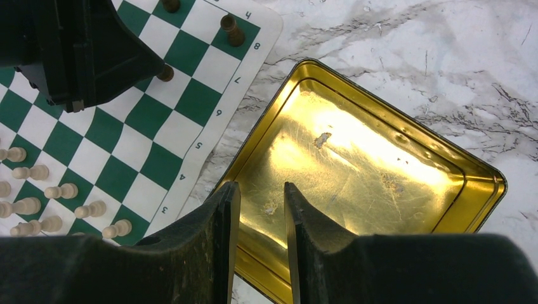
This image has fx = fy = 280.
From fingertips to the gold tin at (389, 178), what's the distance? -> 14.2 cm
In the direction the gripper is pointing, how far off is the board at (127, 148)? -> 10.2 cm
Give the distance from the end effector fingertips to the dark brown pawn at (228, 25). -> 16.1 cm
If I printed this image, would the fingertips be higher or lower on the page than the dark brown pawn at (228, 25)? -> lower
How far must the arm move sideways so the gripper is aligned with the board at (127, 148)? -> 14.0 cm left
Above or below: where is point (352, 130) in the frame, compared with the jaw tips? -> above
